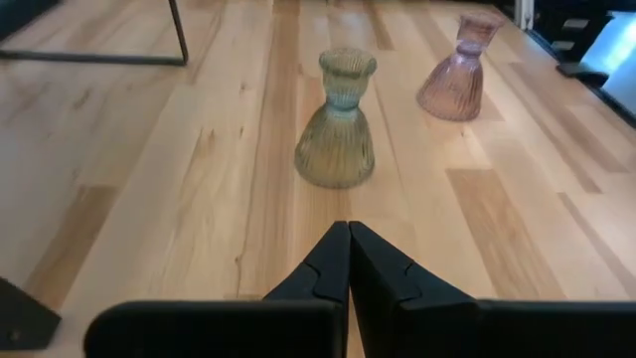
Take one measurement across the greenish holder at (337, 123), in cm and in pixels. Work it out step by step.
True span ≈ 10.8 cm
Opposite edges: (333, 188), (336, 48)
Apparent span = √((336 - 333)² + (188 - 48)²) = 140 px
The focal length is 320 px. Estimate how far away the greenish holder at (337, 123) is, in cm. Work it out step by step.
Depth = focal length · true span / apparent span = 320 · 10.8 / 140 = 24.7 cm
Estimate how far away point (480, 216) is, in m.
0.260
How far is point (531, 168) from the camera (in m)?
0.304
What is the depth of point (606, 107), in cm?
38.7
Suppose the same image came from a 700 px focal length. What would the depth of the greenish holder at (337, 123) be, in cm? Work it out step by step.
Depth = focal length · true span / apparent span = 700 · 10.8 / 140 = 54.0 cm
